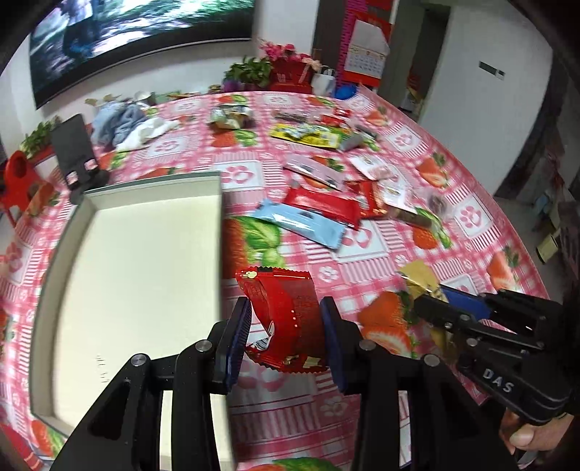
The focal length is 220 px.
Operator: Check whether the distance from the camera to the spot at (327, 420) is below 23 centimeters. Answer in JSON.
Robot: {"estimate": true}
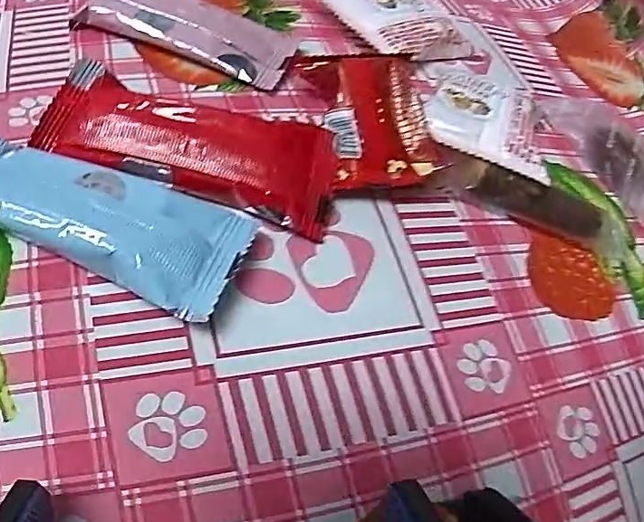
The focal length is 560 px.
Operator: Check whether the distance from the camera to the spot at (85, 415) is below 6 centimeters. Answer in JSON.
Robot: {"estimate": false}
